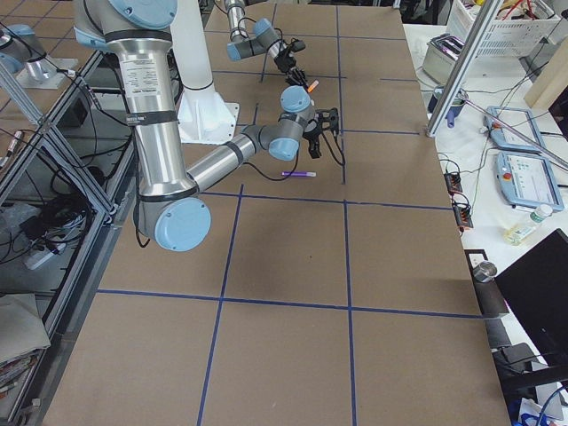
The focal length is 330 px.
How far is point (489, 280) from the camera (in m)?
1.09
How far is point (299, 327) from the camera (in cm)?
97.6
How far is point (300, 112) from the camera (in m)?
0.90
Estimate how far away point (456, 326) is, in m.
0.98
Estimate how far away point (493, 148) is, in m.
1.55
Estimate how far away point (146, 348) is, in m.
0.94
